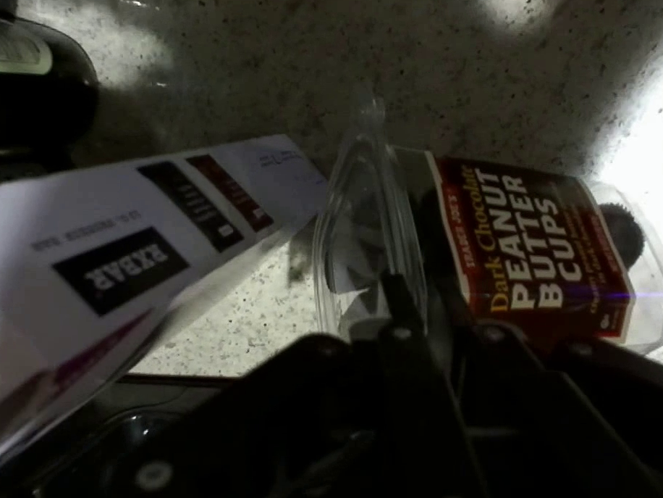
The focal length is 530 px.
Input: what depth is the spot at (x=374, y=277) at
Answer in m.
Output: 0.195
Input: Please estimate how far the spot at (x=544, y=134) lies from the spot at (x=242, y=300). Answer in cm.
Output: 24.4
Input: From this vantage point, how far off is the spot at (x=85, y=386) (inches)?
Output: 6.5
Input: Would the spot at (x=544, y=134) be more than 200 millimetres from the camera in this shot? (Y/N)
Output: Y
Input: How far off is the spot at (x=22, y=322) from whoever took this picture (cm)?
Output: 12.3
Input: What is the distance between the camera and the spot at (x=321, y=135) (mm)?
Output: 365
